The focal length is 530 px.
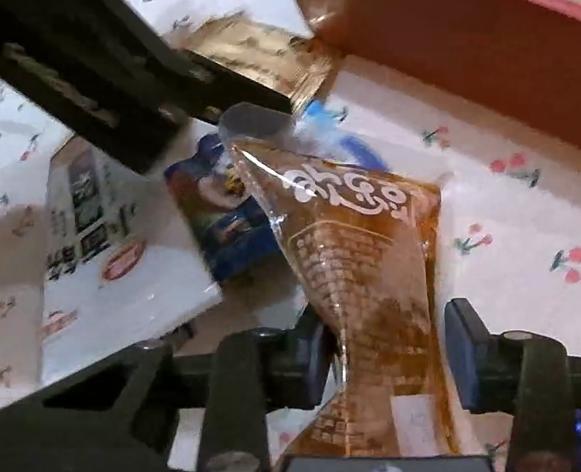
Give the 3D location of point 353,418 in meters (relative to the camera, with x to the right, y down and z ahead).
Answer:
(0.012, 0.040, 0.111)

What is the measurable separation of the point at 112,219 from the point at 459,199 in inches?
4.88

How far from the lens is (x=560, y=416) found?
6.4cm

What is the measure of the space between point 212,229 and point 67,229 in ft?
0.201

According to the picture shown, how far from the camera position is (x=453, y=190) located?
18.4cm

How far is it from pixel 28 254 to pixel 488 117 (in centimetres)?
21.8

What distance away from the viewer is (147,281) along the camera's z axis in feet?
0.534

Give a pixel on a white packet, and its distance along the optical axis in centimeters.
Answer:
[112, 254], 17.4 centimeters

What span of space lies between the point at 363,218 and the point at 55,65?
81mm

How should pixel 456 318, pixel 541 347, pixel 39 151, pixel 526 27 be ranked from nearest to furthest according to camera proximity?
1. pixel 541 347
2. pixel 456 318
3. pixel 526 27
4. pixel 39 151

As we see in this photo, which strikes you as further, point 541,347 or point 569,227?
point 569,227

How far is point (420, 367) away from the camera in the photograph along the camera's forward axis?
0.123 metres

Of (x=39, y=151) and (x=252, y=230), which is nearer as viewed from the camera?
(x=252, y=230)

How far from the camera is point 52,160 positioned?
0.216 metres

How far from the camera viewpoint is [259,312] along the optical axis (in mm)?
190

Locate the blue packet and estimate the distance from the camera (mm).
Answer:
(225, 217), 176 mm

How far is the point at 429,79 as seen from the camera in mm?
199

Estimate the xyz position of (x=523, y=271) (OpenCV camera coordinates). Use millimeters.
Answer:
(77, 13, 166)

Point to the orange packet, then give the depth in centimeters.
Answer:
(361, 232), 12.4 centimeters

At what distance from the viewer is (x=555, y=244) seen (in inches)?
6.51
